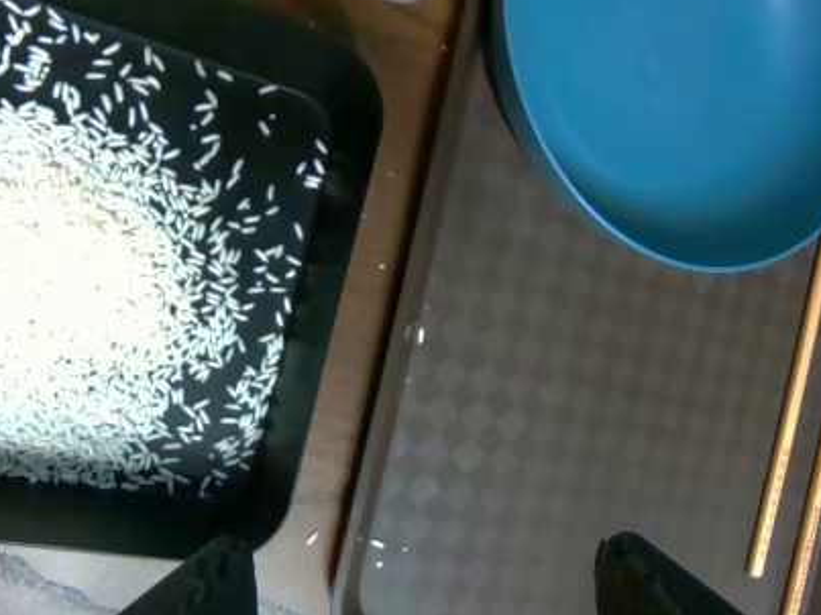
What's the planar correction from the current tool axis to the blue plate seen at (697, 78) in inches? Answer in a sentence.
Answer: Slide 5.3 inches to the right and 1.7 inches up.
How big is the sideways gap from the hand to the brown tray seen at (581, 396), and which way in inches? Tell me briefly.
Answer: Around 3.0 inches to the right.
Give me the depth of the blue plate seen at (697, 78). Answer in inches. Answer in a sentence.
Answer: That's 12.5 inches.
